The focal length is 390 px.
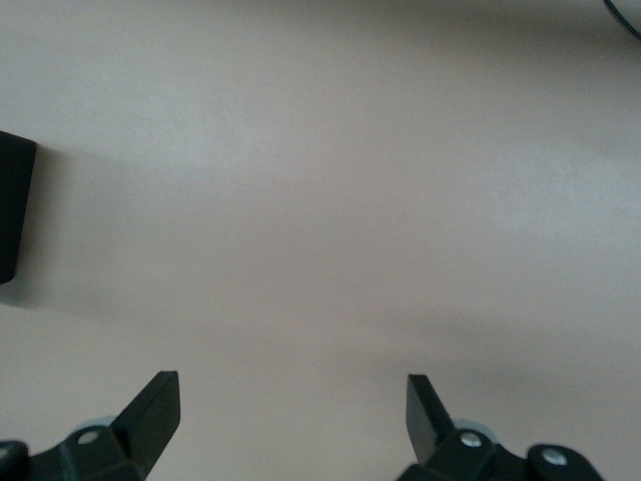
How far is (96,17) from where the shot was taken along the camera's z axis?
1.865 feet

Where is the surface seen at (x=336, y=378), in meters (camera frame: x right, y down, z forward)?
(0.020, 0.210, 0.597)

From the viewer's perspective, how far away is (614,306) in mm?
581

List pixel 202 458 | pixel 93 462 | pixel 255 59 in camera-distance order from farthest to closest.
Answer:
pixel 202 458 → pixel 255 59 → pixel 93 462

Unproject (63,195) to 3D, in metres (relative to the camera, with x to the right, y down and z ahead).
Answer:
(-0.397, -0.071, 0.587)

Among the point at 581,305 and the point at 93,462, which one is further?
the point at 581,305

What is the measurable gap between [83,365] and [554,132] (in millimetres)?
801

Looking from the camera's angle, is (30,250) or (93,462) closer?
(93,462)

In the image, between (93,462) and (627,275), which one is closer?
(93,462)

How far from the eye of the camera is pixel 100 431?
11.6 cm

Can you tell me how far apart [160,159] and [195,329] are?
0.26 meters

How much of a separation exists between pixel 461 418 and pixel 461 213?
1.033 feet

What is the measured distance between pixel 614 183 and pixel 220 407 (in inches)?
26.99

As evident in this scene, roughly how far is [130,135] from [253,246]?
0.815 feet

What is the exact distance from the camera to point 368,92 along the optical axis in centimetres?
56.7

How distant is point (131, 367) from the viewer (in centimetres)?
60.3

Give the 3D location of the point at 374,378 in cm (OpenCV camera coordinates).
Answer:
(7.9, 21.0, 59.5)

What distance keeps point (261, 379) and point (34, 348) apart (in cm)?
36.2

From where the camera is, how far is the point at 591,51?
1.820ft

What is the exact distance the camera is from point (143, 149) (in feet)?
1.90

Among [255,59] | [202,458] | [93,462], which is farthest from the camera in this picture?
[202,458]

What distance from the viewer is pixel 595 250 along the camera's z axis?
1.889 ft

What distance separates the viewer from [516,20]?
1.820 ft
